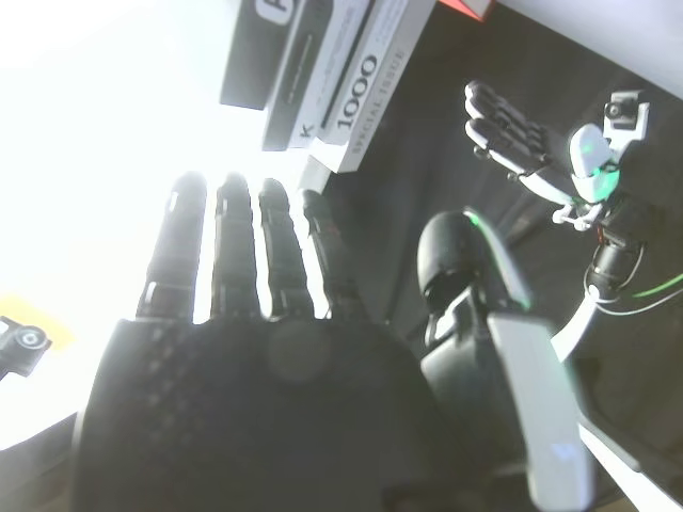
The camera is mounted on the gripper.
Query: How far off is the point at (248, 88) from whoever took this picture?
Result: 21.7cm
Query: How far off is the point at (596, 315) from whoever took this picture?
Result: 62.0cm
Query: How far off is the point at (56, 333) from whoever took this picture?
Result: 30.9cm
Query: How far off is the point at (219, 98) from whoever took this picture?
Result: 20.7cm
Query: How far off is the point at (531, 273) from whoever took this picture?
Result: 101.1cm
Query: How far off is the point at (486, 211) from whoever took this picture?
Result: 99.7cm
